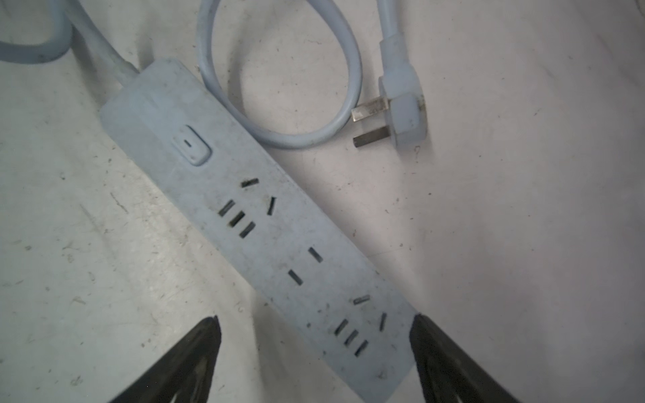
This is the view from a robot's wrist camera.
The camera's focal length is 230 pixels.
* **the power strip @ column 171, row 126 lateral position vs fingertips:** 6.3 centimetres to the left
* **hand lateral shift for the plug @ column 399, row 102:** 4.0 centimetres to the right
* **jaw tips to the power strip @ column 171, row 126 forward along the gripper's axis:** 3.8 centimetres
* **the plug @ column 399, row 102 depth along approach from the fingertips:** 5.3 centimetres
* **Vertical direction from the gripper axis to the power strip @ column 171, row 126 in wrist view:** up
